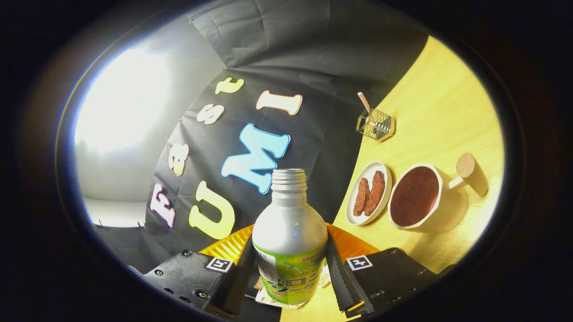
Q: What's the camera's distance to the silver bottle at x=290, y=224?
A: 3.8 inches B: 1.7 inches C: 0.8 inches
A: A: 3.8 inches
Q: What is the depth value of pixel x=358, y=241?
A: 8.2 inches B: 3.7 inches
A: B: 3.7 inches
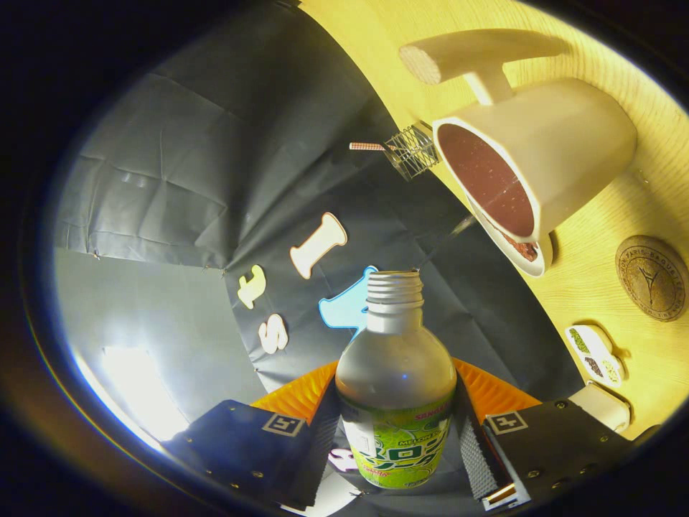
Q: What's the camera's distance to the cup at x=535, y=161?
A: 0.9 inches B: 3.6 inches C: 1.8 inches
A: C: 1.8 inches
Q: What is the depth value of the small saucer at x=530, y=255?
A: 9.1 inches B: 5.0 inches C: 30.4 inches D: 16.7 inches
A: A: 9.1 inches
